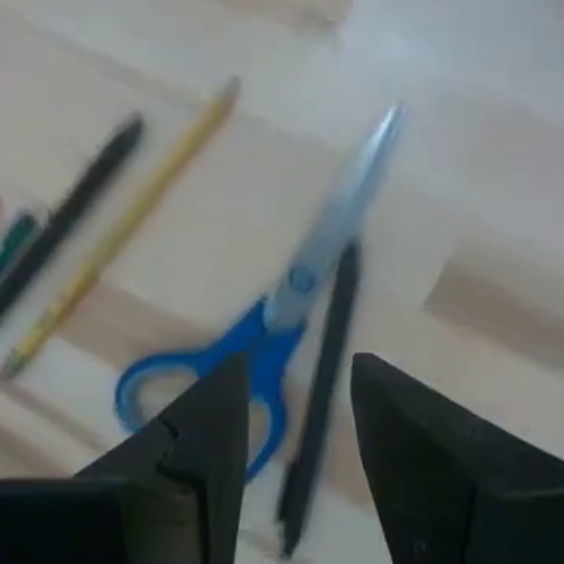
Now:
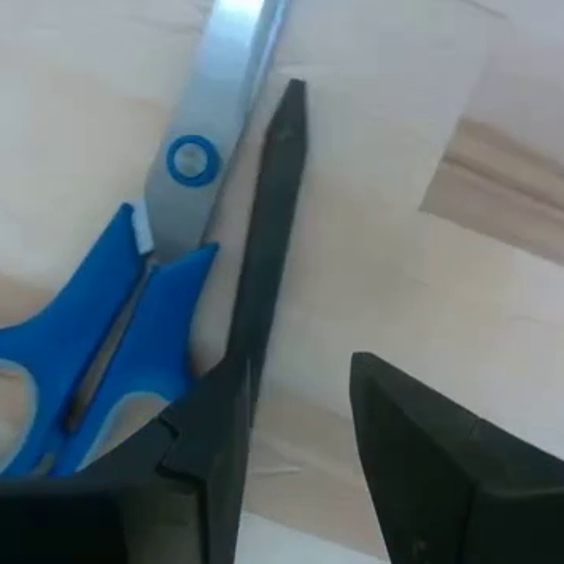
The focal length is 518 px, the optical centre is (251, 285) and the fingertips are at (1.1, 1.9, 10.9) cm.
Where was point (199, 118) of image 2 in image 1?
[309, 257]
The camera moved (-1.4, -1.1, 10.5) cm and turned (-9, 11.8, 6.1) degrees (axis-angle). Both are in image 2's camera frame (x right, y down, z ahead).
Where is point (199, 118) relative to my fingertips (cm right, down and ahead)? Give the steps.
Same point in image 1: (309, 257)
Lens distortion: small
Corrected for the turn = (309, 257) rotated by (9, -11.8, -6.1) degrees = (194, 174)
Parallax in y = 174 - 118 = 56 px
Pixels from centre = 174 - 285 = -111 px
Depth = (focal length * move down - pixels from centre * move ahead) / parallax = (518 * (-1.1) - (-111) * 10.5) / 56 = (-569.8 - (-1165.5)) / 56 = 595.7 / 56 = 10.6 cm
Right of the camera = (x - centre x) * depth / focal length = (199 - 251) * 10.6 / 518 = -1.1 cm
Down from the camera = (y - centre y) * depth / focal length = (118 - 285) * 10.6 / 518 = -3.4 cm
From the fingertips = (right, down, depth) - fingertips = (-1.1, -3.4, 10.6) - (1.1, 1.9, 10.9) = (-2.2, -5.3, -0.3) cm
Between the fingers? no
